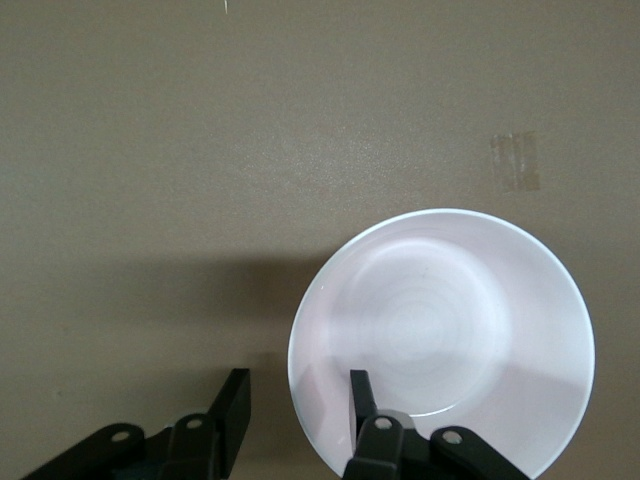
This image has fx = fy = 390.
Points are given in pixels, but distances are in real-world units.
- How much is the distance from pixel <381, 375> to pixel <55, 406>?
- Approximately 6 inches.
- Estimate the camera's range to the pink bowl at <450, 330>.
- Approximately 8 inches.
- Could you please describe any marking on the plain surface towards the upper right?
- There is a small, shiny, brownish patch that looks like a piece of clear tape.
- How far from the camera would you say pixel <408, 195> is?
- Approximately 8 inches.
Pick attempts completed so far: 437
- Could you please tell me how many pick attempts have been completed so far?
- So far, 437 pick attempts have been completed.
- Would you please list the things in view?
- Bowl, tape, gripper fingers, tabletop
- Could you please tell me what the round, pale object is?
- A white bowl
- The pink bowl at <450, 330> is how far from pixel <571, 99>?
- Approximately 5 inches.
